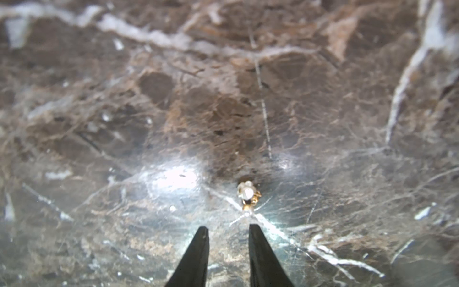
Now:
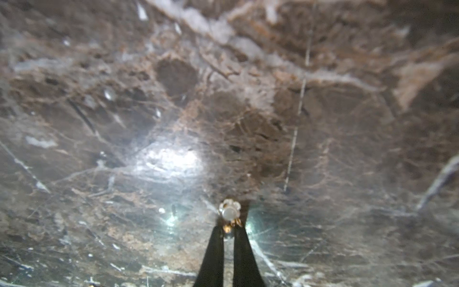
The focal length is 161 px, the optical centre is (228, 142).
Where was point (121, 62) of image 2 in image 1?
[111, 87]
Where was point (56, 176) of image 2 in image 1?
[76, 202]
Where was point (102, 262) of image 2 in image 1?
[131, 277]
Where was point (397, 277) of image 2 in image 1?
[397, 212]
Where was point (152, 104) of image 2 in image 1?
[142, 115]
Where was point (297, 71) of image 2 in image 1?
[248, 54]
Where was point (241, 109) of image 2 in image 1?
[214, 98]
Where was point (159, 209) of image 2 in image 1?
[170, 208]
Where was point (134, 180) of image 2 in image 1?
[142, 186]
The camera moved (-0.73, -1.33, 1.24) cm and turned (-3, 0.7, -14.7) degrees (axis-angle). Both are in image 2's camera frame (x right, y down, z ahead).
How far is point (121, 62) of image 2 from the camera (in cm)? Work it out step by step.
In image 1: (111, 87)
Lens distortion: small, but non-square pixels can throw off triangulation
Depth ≈ 6.2 cm
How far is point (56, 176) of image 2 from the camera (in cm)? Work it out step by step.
In image 1: (76, 202)
Lens distortion: small
Without the rotation = (76, 202) rotated by (3, -0.7, 14.7) degrees = (65, 153)
Parallax in y = 153 − 176 = -23 px
Pixels from centre = 153 − 142 = 11 px
Depth = (focal length × move down − pixels from centre × move ahead) / parallax = (161 × (-1.33) − 11 × 1.24) / (-23) = (-214.13 − 13.64) / (-23) = -227.77 / (-23) = 9.9 cm
